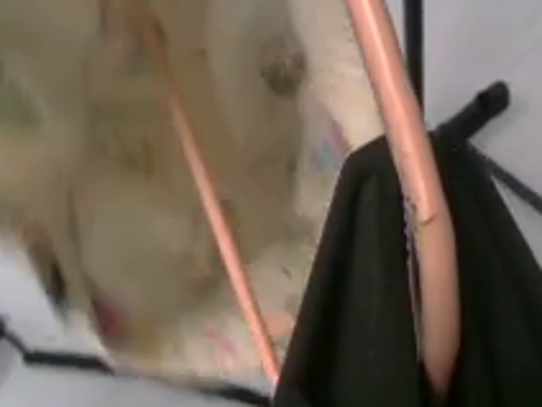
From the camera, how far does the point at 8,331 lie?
1.263 metres

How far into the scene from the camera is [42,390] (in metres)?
1.208

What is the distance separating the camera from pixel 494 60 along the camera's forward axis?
139.3cm

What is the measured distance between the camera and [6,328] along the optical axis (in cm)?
126.6

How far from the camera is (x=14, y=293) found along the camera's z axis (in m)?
1.298
